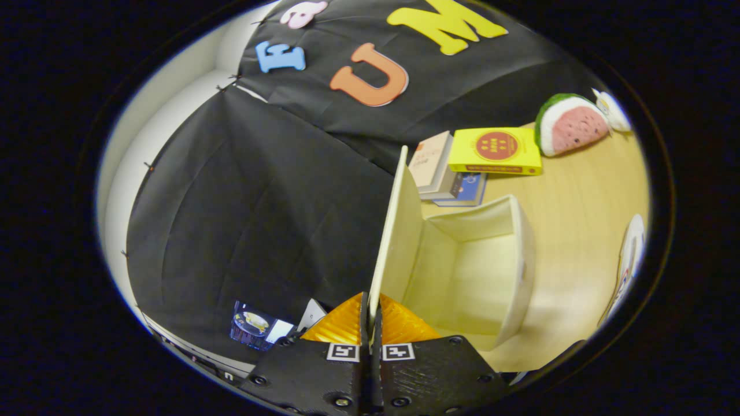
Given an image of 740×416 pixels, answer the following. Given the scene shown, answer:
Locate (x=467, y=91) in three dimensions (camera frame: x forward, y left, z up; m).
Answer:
(0.467, -0.330, 0.493)

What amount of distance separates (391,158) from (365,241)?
0.510 meters

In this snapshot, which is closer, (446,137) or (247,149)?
(446,137)

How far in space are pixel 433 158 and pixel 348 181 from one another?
468mm

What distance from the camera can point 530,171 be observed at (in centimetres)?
34.7

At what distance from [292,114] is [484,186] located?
0.977 meters

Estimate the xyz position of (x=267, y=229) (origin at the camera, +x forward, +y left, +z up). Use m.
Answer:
(0.742, 0.489, -0.094)

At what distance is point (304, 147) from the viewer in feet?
2.706

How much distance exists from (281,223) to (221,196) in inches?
13.73

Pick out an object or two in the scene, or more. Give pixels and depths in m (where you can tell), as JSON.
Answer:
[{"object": "light wooden table", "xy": [584, 231]}, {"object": "plush watermelon slice", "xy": [572, 124]}, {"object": "storage box", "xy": [523, 260]}, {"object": "black cloth wall", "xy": [248, 219], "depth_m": 0.700}, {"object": "yellow box", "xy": [496, 151], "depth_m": 0.404}, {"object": "small bluish packet", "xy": [251, 326]}]

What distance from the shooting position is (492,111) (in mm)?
490

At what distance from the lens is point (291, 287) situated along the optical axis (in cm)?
76.4

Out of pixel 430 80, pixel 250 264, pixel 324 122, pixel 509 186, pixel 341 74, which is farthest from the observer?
pixel 324 122

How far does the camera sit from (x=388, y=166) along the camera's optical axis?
0.993 meters

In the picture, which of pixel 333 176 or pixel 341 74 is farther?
pixel 333 176

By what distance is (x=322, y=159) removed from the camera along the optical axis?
86.1 centimetres

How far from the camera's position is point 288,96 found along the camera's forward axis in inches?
27.95

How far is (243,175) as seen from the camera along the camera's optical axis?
0.693m
